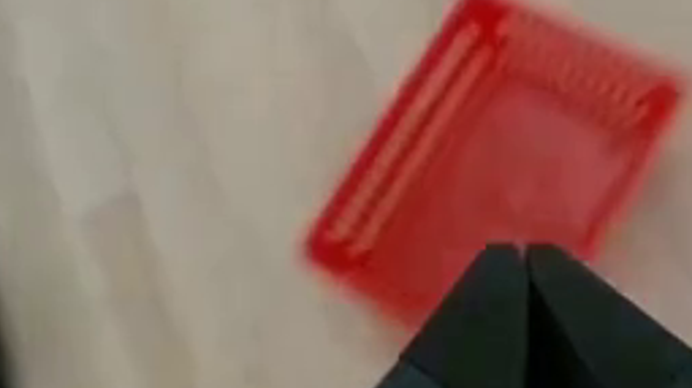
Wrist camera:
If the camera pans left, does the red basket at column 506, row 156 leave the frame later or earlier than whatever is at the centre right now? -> earlier
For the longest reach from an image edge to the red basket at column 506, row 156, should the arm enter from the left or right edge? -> left
